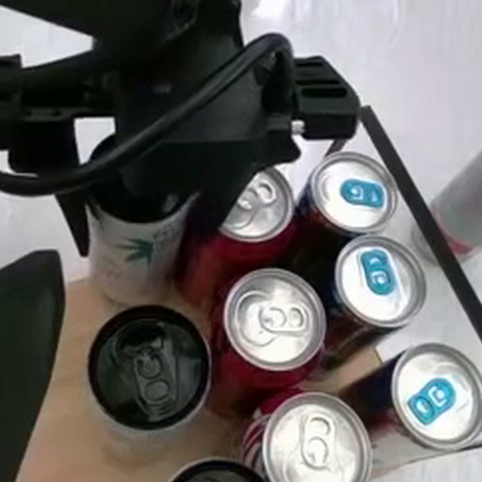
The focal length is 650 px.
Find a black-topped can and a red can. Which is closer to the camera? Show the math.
Black-topped can: at (150, 351), depth ≈ 29.0 cm
Red can: at (269, 313), depth ≈ 33.9 cm
Depths: 29.0 < 33.9
Answer: black-topped can
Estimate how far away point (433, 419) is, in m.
0.316
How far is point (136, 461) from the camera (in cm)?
40.5
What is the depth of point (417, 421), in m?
0.315
